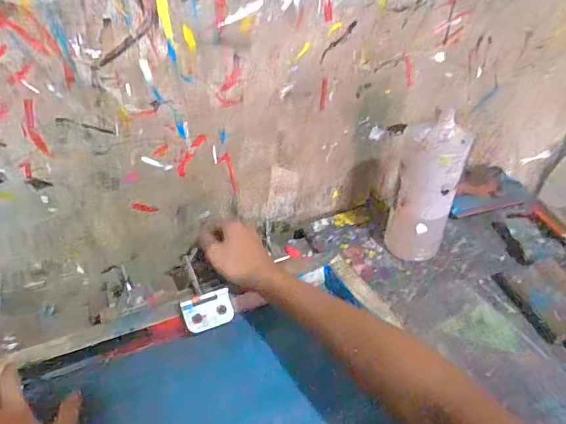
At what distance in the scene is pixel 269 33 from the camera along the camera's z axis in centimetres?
55.8

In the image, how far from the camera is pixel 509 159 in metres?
0.902

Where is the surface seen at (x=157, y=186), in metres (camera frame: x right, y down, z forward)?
(-0.173, -0.035, 0.625)

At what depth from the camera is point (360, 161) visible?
28.83 inches

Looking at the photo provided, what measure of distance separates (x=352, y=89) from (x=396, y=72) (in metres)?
0.073

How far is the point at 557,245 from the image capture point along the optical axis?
0.683 metres

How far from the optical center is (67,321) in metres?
0.671

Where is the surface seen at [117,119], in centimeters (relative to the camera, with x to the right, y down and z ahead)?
(-19.9, -11.2, 54.6)

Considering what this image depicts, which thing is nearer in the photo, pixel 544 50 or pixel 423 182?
pixel 423 182

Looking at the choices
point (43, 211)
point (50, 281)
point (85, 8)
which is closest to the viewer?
point (85, 8)

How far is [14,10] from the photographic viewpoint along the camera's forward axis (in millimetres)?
446

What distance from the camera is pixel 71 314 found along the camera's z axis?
67.3 cm

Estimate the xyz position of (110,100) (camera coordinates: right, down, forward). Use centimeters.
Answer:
(-20.1, -13.1, 53.0)

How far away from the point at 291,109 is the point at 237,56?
11.3 cm

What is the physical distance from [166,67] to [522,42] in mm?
596

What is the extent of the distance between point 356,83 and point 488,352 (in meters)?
0.393

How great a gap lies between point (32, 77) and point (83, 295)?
32.6 centimetres

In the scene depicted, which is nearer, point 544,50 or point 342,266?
point 342,266

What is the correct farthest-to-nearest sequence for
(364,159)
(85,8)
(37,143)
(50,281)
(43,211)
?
(364,159) → (50,281) → (43,211) → (37,143) → (85,8)

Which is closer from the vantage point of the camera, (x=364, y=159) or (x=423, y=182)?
(x=423, y=182)

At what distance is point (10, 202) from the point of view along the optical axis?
558 millimetres

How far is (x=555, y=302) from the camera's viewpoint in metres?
0.600

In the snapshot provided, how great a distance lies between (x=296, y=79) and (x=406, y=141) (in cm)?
16.8
